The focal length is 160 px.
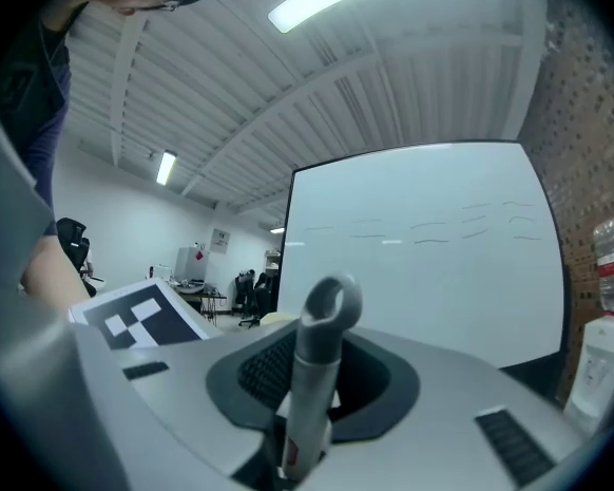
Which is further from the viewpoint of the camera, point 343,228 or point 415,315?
point 343,228

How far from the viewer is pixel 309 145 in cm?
195.6

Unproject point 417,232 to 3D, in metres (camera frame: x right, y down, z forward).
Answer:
(0.373, -0.040, 0.467)

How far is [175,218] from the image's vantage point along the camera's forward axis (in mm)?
3071

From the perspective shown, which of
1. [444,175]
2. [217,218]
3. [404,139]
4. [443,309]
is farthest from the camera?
[217,218]

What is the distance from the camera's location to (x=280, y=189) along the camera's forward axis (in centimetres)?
318.3

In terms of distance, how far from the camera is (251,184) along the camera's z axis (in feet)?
9.975

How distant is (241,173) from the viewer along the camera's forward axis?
269.0cm

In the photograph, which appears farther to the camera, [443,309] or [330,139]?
[330,139]

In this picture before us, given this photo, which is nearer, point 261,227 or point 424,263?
point 424,263

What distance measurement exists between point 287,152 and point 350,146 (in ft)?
3.037

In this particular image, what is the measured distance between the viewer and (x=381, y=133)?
5.170ft

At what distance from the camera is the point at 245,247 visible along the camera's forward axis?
4.364 metres

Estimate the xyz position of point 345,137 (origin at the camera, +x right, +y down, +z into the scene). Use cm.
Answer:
(48.7, -138.8, 175.4)

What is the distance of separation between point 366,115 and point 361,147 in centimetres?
50.2

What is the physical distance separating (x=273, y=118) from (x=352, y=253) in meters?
1.930

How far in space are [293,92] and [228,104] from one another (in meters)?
0.840

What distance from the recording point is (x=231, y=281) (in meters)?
4.007

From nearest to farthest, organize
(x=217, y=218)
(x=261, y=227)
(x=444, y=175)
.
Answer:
(x=444, y=175) < (x=217, y=218) < (x=261, y=227)

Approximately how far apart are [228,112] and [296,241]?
1.966m

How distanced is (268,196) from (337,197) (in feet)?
10.292

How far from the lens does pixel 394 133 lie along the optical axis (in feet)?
5.014

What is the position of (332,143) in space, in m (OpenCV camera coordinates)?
(0.338, -1.379, 1.878)
